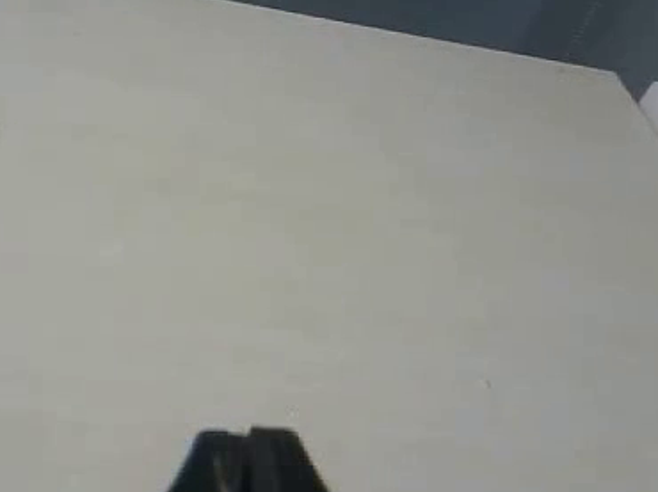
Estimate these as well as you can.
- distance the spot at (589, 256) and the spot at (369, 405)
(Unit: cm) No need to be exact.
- 19cm
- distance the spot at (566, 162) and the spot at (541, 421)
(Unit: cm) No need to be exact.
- 22cm
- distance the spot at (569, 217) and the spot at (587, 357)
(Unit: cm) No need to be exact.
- 11cm
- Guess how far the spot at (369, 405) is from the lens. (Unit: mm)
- 383mm
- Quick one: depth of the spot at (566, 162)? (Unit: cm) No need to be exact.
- 58cm
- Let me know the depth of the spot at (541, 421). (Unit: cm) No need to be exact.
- 41cm
